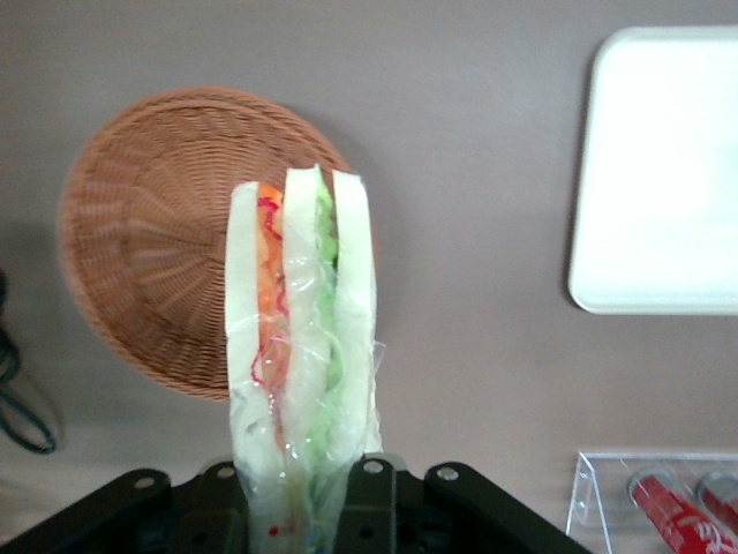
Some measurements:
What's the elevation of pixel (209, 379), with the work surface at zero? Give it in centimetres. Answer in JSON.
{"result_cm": 4.5}
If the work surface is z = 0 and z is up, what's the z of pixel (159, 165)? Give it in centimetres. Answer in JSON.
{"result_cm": 1.6}
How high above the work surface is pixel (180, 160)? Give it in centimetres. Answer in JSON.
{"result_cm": 1.6}
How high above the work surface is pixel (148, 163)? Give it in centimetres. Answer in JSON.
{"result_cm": 2.0}
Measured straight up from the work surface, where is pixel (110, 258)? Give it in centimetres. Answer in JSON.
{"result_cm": 2.5}
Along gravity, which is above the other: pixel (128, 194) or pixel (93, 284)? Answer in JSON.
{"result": "pixel (93, 284)"}
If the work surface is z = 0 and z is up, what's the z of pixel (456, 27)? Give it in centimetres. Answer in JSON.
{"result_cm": 0.0}
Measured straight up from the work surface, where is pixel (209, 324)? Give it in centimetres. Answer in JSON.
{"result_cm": 1.6}
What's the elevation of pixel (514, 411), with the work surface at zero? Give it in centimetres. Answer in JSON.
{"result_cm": 0.0}
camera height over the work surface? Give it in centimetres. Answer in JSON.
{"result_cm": 45.4}
